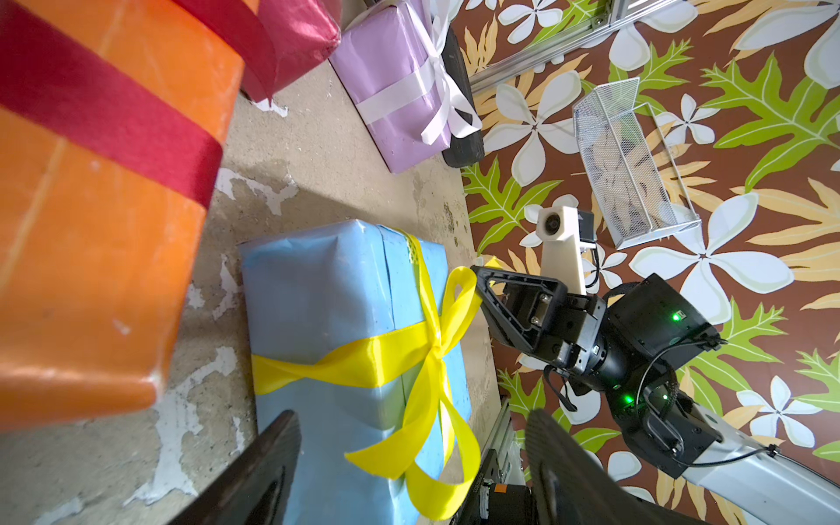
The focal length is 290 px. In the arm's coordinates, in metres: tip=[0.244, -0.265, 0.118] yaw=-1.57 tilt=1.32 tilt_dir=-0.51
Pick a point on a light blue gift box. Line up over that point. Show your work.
Light blue gift box: at (330, 285)
Spot straight below the gripper: (213, 433)
Offset right in the picture: about -0.009 m, ignoring height (the point only appears right of the landing spot because of the viewpoint)
Offset up in the picture: about 0.052 m
Picture right, in the arm's axes = (cos(yaw), sin(yaw)) = (cos(-1.57), sin(-1.57)) = (0.001, -1.000)
Picture up, in the arm's axes = (-sin(yaw), cos(yaw)) = (1.000, 0.001)
Move = offset right * picture right + offset up * picture up = -0.009 * (0.001, -1.000) + 0.052 * (1.000, 0.001) = (0.052, 0.009) m
Goal = tip + move = (0.244, -0.265) + (0.052, 0.009) = (0.296, -0.256) m
Length of the move = sqrt(0.052^2 + 0.009^2) = 0.053 m
Lined up already (within 0.02 m)? 0.053 >= 0.02, so no
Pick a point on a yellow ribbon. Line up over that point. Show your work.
Yellow ribbon: at (374, 359)
Spot straight below the gripper: (213, 433)
Offset right in the picture: about 0.010 m
Offset up in the picture: about 0.025 m
Picture right, in the arm's axes = (cos(yaw), sin(yaw)) = (cos(-1.57), sin(-1.57)) = (0.001, -1.000)
Picture up, in the arm's axes = (-sin(yaw), cos(yaw)) = (1.000, 0.001)
Move = offset right * picture right + offset up * picture up = 0.010 * (0.001, -1.000) + 0.025 * (1.000, 0.001) = (0.025, -0.010) m
Goal = tip + move = (0.244, -0.265) + (0.025, -0.010) = (0.269, -0.275) m
Length of the move = sqrt(0.025^2 + (-0.010)^2) = 0.027 m
Lined up already (within 0.02 m)? 0.027 >= 0.02, so no
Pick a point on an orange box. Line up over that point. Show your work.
Orange box: at (100, 234)
Spot straight below the gripper: (213, 433)
Offset right in the picture: about -0.083 m
Offset up in the picture: about 0.027 m
Picture right, in the arm's axes = (cos(yaw), sin(yaw)) = (cos(-1.57), sin(-1.57)) = (0.001, -1.000)
Picture up, in the arm's axes = (-sin(yaw), cos(yaw)) = (1.000, 0.001)
Move = offset right * picture right + offset up * picture up = -0.083 * (0.001, -1.000) + 0.027 * (1.000, 0.001) = (0.027, 0.083) m
Goal = tip + move = (0.244, -0.265) + (0.027, 0.083) = (0.271, -0.182) m
Length of the move = sqrt(0.027^2 + 0.083^2) = 0.087 m
Lined up already (within 0.02 m)? 0.087 >= 0.02, so no
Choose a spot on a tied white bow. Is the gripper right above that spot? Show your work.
Tied white bow: at (430, 75)
Spot straight below the gripper: (213, 433)
Offset right in the picture: about 0.060 m
Offset up in the picture: about 0.302 m
Picture right, in the arm's axes = (cos(yaw), sin(yaw)) = (cos(-1.57), sin(-1.57)) = (0.001, -1.000)
Picture up, in the arm's axes = (-sin(yaw), cos(yaw)) = (1.000, 0.001)
Move = offset right * picture right + offset up * picture up = 0.060 * (0.001, -1.000) + 0.302 * (1.000, 0.001) = (0.302, -0.060) m
Goal = tip + move = (0.244, -0.265) + (0.302, -0.060) = (0.546, -0.325) m
Length of the move = sqrt(0.302^2 + (-0.060)^2) = 0.308 m
Lined up (within 0.02 m)? 0.308 >= 0.02, so no
